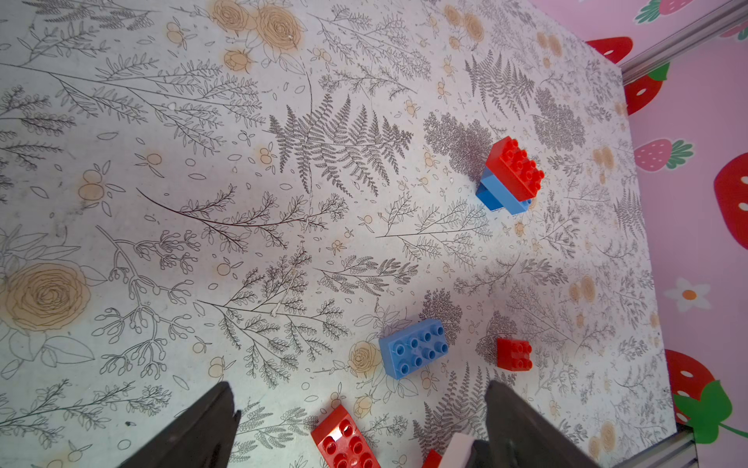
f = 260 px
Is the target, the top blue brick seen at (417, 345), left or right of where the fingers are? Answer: right
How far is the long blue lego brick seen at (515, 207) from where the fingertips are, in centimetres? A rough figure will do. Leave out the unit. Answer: 30
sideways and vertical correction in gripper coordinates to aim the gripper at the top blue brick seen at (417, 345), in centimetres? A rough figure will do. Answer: right by 5, down by 10
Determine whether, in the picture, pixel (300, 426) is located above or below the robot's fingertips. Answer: below
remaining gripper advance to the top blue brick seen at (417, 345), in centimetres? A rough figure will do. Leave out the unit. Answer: 11
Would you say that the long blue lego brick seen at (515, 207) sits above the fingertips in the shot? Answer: yes
